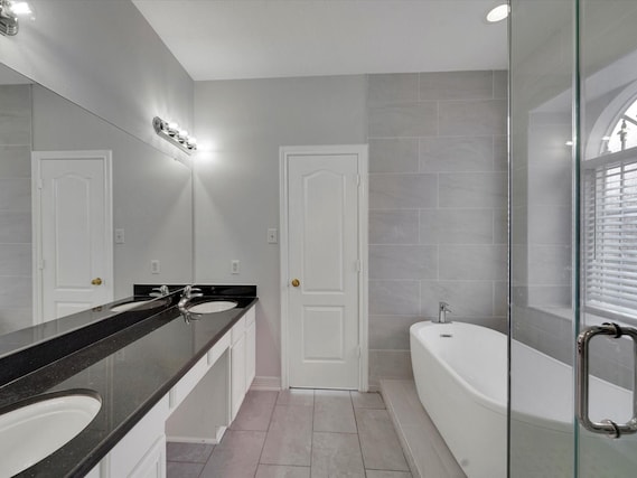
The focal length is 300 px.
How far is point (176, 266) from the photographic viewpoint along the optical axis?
2.34 m

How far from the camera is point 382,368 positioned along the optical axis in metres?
2.68

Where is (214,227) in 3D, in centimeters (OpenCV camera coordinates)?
(-95, -10, 269)

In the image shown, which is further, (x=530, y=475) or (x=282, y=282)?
(x=282, y=282)

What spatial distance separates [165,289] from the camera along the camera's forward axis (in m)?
2.14

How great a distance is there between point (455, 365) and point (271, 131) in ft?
8.23

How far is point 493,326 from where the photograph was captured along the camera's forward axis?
2.71m

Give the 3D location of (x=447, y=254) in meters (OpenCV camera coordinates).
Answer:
(1.12, 0.14, 2.69)

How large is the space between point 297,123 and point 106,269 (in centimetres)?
189

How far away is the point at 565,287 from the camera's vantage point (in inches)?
32.1

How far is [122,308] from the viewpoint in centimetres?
165

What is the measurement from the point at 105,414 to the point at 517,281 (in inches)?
50.6

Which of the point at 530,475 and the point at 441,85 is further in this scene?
the point at 441,85

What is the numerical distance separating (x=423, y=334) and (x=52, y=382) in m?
2.27

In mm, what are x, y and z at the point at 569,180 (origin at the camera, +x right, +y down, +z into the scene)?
(640, -150, 805)

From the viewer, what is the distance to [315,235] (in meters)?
2.68

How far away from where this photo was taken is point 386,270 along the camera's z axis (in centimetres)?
268

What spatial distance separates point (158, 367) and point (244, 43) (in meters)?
2.20

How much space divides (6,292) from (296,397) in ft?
6.96

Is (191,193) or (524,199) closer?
(524,199)

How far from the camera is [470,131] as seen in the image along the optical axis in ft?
8.80
